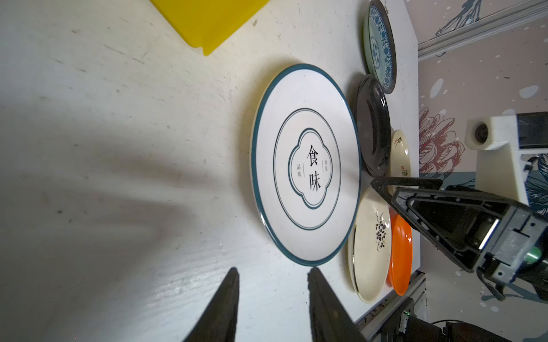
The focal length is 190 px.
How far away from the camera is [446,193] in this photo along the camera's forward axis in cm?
17.4

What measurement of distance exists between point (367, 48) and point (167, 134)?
0.335 meters

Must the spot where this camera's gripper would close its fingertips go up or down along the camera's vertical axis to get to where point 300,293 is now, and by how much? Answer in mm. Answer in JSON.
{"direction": "down", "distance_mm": 67}

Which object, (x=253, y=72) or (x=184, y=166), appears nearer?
(x=184, y=166)

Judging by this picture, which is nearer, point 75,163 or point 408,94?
point 75,163

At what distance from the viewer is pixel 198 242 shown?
123 mm

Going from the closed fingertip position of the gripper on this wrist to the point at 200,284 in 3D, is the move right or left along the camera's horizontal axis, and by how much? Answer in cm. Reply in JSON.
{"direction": "left", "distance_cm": 4.6}

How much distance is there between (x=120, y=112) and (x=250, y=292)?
14.2 cm

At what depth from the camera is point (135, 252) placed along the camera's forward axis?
0.100 metres

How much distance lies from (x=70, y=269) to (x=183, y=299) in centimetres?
5.7

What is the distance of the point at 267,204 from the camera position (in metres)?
0.150

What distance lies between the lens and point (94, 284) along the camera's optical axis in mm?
89

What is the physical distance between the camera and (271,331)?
0.530ft

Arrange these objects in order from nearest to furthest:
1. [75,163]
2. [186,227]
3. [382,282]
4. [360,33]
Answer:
1. [75,163]
2. [186,227]
3. [382,282]
4. [360,33]

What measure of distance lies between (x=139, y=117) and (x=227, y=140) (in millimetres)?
54

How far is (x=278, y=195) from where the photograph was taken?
168mm

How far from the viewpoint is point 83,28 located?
3.51 inches

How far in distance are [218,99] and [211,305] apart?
0.373 ft

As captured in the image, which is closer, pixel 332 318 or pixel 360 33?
pixel 332 318

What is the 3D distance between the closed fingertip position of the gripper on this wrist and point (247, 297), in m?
0.070

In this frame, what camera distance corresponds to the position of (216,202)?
13.2cm

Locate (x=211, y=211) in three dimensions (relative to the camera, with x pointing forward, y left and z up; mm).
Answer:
(129, 42, -28)

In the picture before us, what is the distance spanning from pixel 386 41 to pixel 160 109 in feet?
1.517

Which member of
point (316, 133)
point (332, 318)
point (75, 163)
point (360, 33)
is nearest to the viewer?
point (332, 318)

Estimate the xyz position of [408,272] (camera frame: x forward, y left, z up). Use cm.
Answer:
(40.3, -28.3, -20.7)

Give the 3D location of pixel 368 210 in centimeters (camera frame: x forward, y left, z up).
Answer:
(31.2, -15.6, -6.6)

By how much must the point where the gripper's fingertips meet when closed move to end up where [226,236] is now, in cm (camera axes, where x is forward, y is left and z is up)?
(4.1, 3.3, 0.5)
